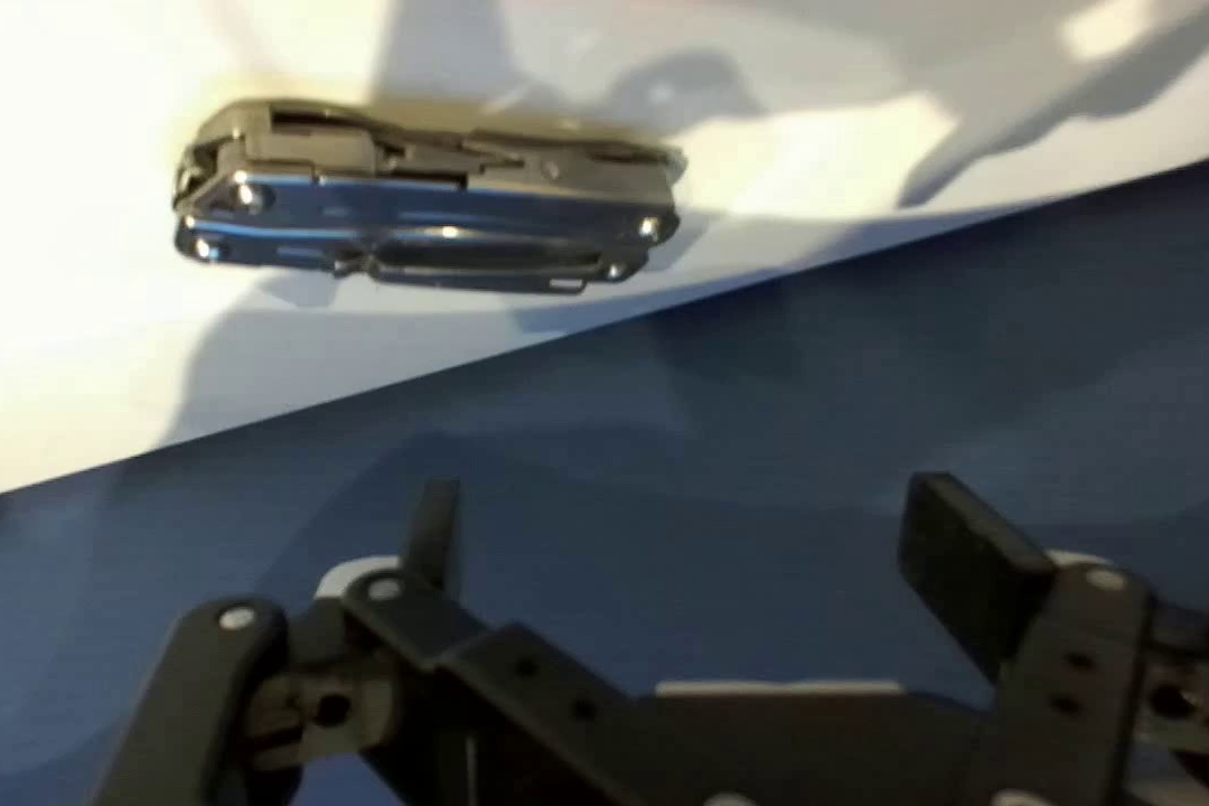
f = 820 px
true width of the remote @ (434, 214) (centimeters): 4
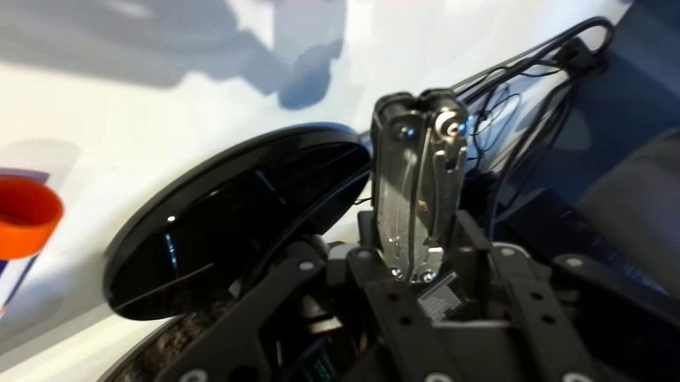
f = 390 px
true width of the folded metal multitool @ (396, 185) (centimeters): 3
